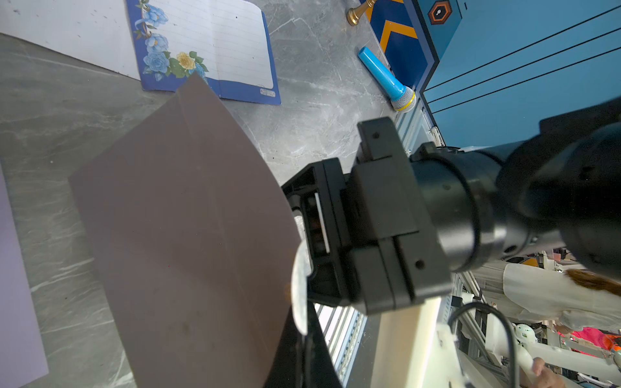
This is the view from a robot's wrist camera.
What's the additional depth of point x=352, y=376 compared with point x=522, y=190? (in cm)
26.6
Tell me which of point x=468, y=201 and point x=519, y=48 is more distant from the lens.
point x=519, y=48
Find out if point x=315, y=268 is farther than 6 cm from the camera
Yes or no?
yes
